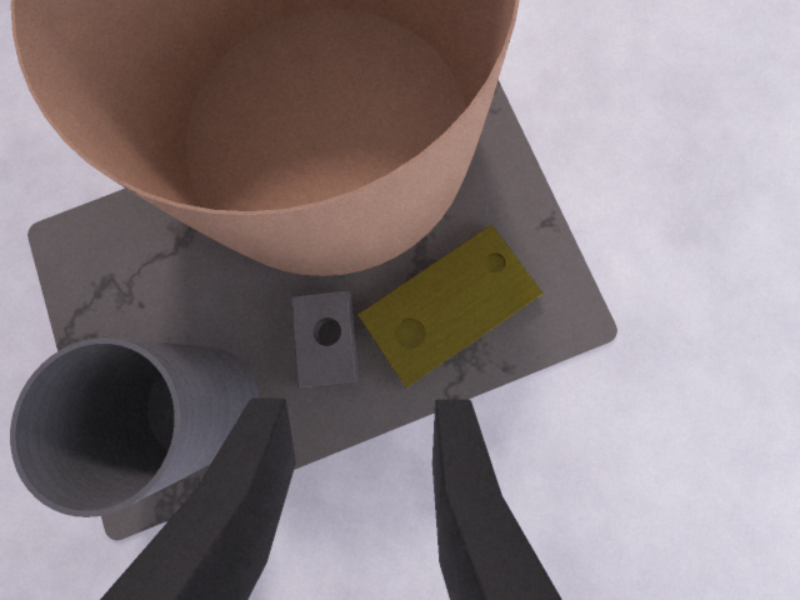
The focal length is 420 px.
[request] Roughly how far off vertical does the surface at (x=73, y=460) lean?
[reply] 0 degrees
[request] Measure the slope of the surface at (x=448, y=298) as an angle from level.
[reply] 0 degrees
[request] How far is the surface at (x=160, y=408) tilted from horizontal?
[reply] 0 degrees
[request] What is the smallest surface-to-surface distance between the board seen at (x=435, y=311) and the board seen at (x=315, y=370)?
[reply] 0.4 centimetres
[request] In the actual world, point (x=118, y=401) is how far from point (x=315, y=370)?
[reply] 12.3 centimetres
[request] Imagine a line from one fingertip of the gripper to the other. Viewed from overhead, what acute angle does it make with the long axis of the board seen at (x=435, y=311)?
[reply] 34 degrees
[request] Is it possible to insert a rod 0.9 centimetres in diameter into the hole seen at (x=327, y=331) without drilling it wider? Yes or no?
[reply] Yes
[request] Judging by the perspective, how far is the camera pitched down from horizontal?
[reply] 81 degrees
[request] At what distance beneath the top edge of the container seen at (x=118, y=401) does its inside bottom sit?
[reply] 9.7 centimetres
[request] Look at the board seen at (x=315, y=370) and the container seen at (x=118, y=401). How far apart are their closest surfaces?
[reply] 3.3 centimetres
